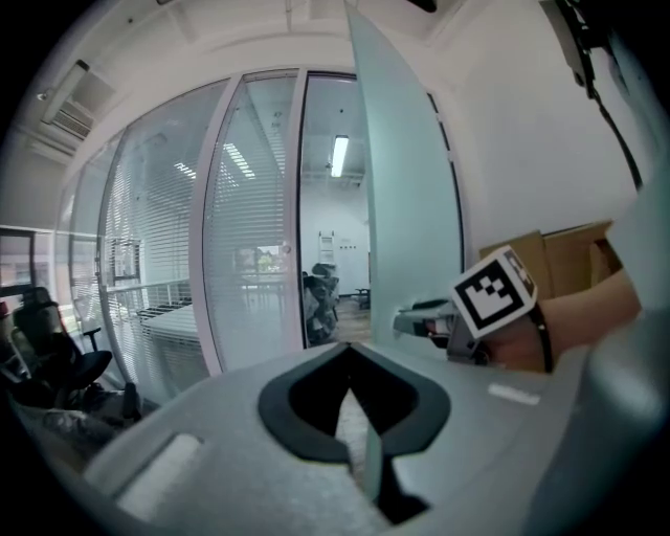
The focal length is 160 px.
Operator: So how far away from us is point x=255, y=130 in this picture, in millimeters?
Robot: 572 mm
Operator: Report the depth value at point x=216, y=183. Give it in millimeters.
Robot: 561 mm
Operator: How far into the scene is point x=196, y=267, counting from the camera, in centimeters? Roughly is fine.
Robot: 54 cm
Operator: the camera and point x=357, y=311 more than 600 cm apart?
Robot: no
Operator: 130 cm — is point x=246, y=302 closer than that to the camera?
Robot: yes
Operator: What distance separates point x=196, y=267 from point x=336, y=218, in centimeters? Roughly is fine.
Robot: 370 cm
